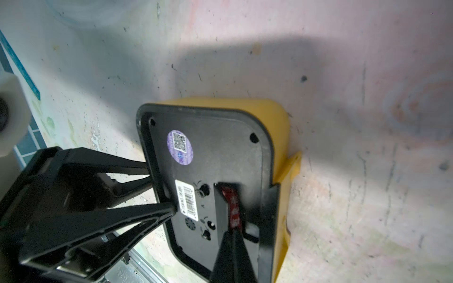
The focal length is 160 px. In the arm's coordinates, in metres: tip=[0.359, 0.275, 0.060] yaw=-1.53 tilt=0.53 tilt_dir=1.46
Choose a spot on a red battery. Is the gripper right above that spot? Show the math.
Red battery: pixel (231, 208)
Going straight down, the gripper lands at: (257, 191)
Error right in the image: about 0.000 m
Error up in the image: about 0.018 m (measured in the arm's xy plane; from this camera angle, the point appears below the landing spot)
Image right, in the arm's axes = (cos(yaw), sin(yaw)) = (cos(-1.53), sin(-1.53)) = (0.041, -0.999)
Image up, in the arm's axes = (-sin(yaw), cos(yaw)) = (0.999, 0.041)
Move = error right * image right + error up * image up = 0.000 * (0.041, -0.999) + 0.018 * (0.999, 0.041) = (0.018, 0.001) m
Target = tip + move = (0.359, 0.275) + (0.018, 0.001) = (0.377, 0.276) m
Length of the move = sqrt(0.018^2 + 0.001^2) = 0.018 m
Lined up (within 0.02 m)? 0.018 < 0.02, so yes
